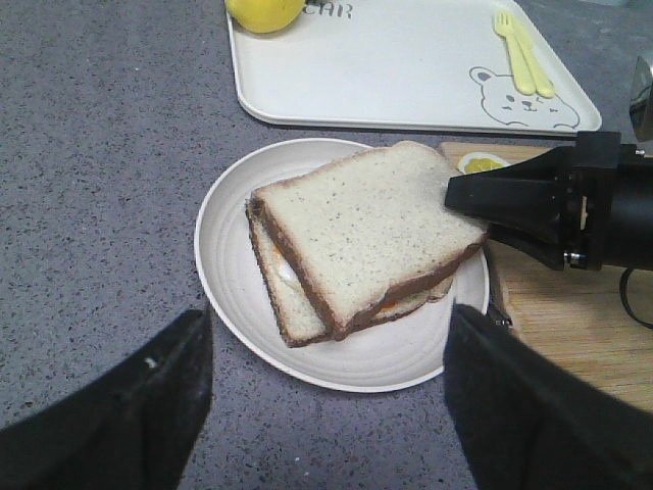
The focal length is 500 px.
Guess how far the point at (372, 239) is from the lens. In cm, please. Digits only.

29.7

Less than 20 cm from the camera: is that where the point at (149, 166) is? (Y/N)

N.

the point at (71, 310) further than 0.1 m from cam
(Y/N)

Y.

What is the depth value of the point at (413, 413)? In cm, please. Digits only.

29.7

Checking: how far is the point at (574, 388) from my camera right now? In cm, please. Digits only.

7.5

